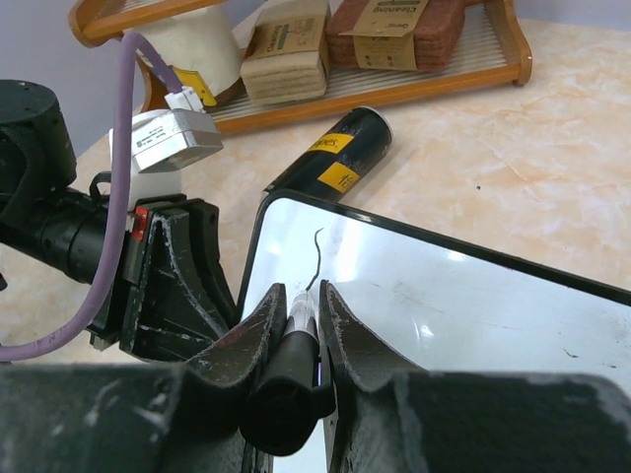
(1) Which is closest to the camera between the whiteboard at (454, 306) and the black-and-white marker at (297, 340)?
Solution: the black-and-white marker
(2) Taking the point at (587, 326) as the reference, how far behind it is the point at (414, 215) in depth?
Solution: Roughly 22.3 centimeters farther from the camera.
(3) Kindly provide the distance between the black-and-white marker at (297, 340) and the point at (217, 172).
Solution: Close to 42.4 centimeters.
(4) If I drew a straight line from the point at (426, 437) to the whiteboard at (454, 306), how long would it be?
Solution: About 15.8 centimeters.
(5) If you measured straight from the point at (414, 215) to the point at (587, 326) with a ruler, what would you get?
Solution: Somewhere around 23.0 centimeters.
(6) For this image, is the point at (426, 437) less than 2 centimeters away from the camera? Answer yes or no.
Solution: No
